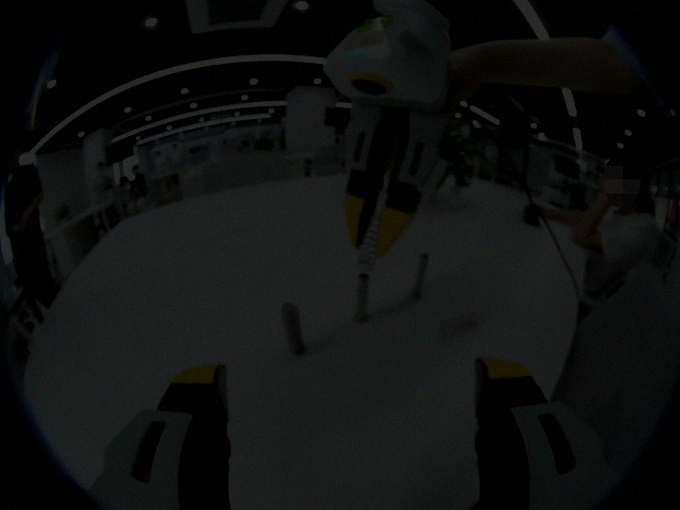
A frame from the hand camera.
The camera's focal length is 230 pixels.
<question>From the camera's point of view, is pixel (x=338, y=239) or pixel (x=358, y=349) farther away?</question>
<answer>Pixel (x=338, y=239)</answer>
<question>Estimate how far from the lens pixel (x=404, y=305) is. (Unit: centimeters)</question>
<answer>26.5 cm</answer>
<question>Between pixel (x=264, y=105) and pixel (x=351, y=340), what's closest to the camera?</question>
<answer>Pixel (x=351, y=340)</answer>
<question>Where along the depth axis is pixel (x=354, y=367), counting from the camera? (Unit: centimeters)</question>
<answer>19.0 cm</answer>
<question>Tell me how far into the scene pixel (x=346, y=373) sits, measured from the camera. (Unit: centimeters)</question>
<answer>18.4 cm</answer>
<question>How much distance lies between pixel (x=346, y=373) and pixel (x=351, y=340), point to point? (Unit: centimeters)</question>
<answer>4.0 cm</answer>
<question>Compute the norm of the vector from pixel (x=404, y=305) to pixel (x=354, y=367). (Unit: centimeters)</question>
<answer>10.7 cm</answer>
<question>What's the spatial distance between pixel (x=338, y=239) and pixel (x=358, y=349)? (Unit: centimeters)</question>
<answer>25.3 cm</answer>
